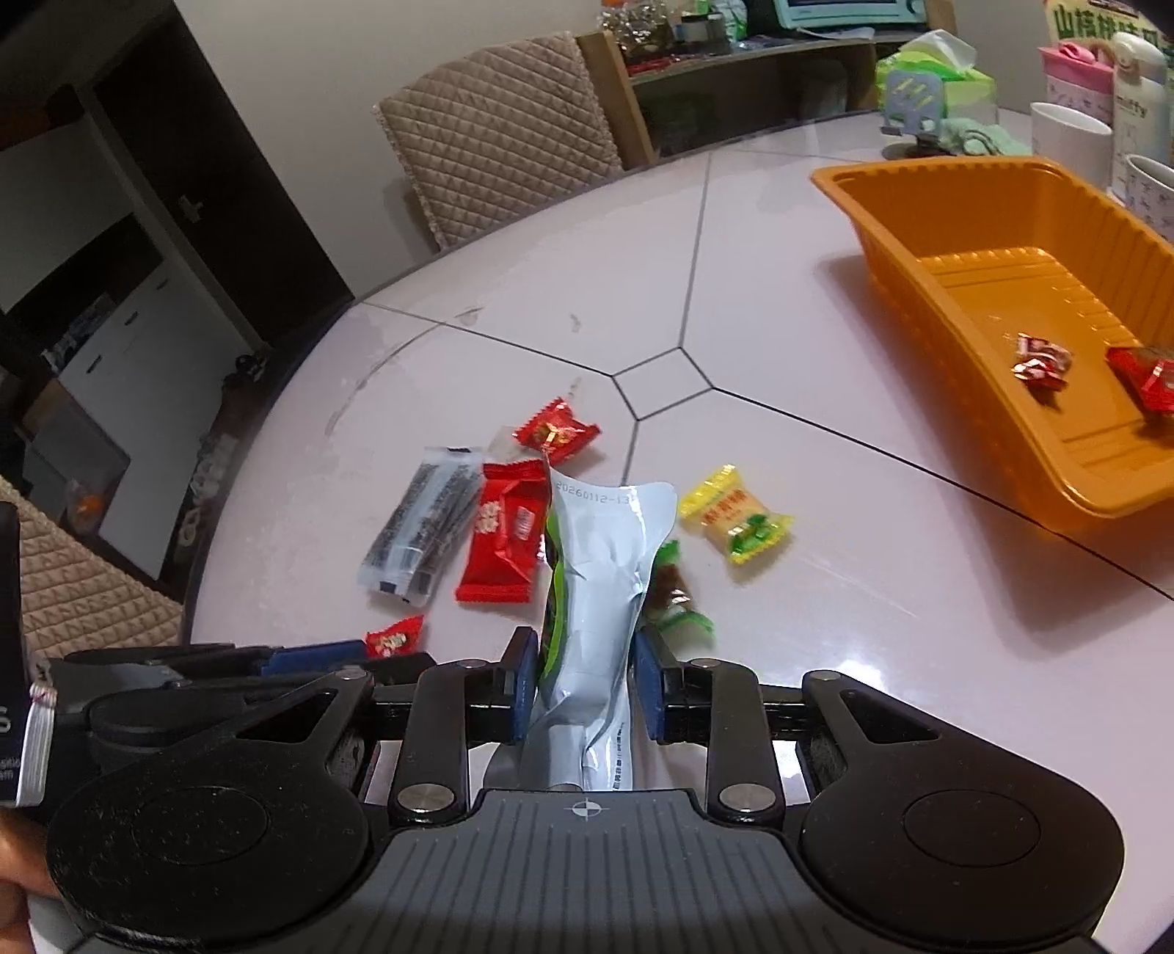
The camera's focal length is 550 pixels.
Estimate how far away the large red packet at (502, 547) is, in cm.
25.2
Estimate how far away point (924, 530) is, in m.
0.20
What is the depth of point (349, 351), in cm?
48.3
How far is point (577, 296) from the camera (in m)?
0.39
